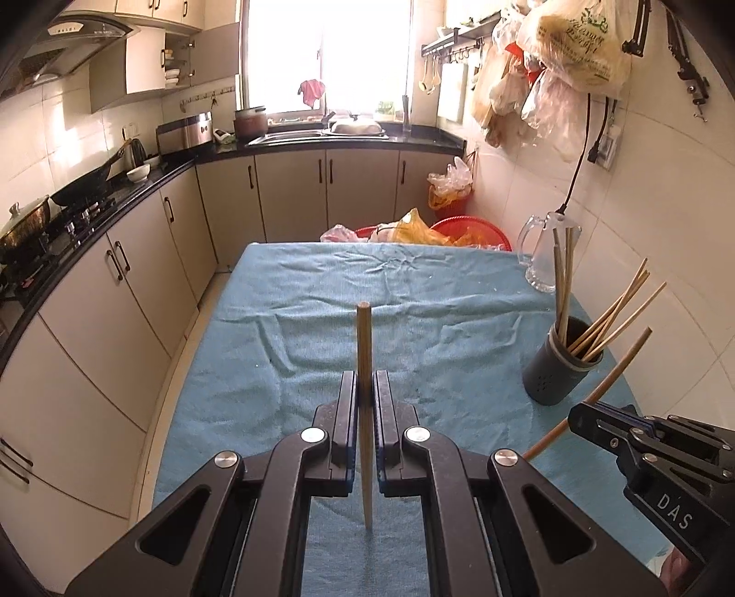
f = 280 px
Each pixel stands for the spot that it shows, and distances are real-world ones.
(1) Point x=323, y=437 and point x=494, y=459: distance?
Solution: 5.0 cm
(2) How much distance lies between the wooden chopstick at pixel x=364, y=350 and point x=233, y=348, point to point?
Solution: 30.1 cm
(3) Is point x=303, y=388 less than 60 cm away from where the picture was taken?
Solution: yes
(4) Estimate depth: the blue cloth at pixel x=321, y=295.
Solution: 45.8 cm
